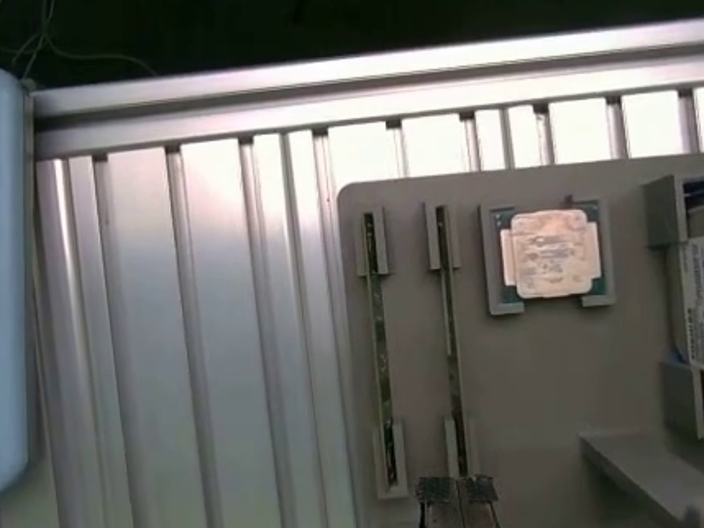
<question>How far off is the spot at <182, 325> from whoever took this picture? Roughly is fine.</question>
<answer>351 mm</answer>
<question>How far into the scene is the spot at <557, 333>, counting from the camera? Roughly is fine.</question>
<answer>327 mm</answer>
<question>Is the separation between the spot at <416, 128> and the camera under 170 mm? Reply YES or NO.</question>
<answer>NO</answer>
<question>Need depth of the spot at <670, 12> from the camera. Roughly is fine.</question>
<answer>1118 mm</answer>
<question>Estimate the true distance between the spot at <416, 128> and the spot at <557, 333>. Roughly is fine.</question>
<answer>131 mm</answer>
